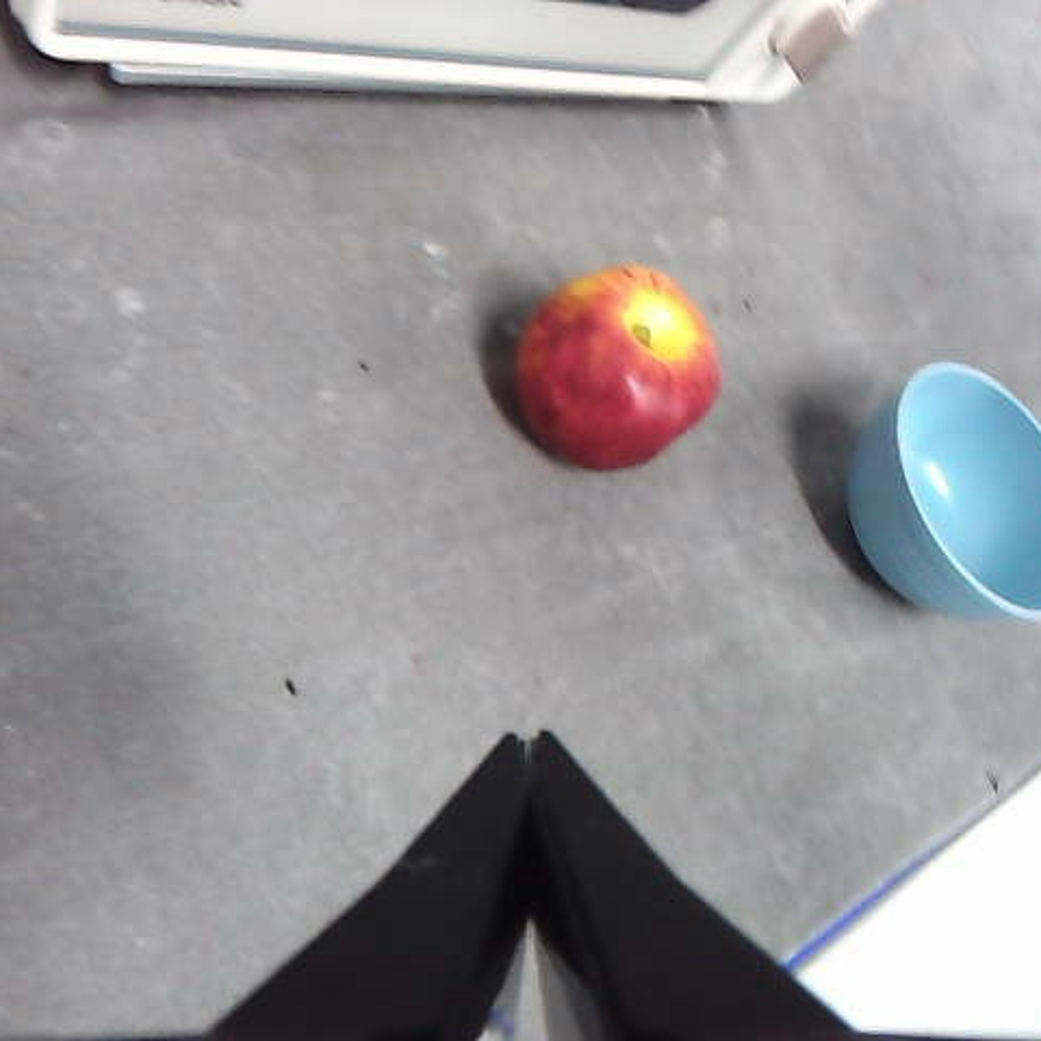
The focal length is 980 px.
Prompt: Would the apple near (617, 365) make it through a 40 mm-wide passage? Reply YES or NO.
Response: NO.

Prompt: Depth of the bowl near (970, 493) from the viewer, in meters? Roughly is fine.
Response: 0.50 m.

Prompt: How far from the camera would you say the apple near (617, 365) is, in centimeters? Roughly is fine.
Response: 36 cm.

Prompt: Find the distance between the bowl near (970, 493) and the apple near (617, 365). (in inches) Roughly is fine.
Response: 9 in.

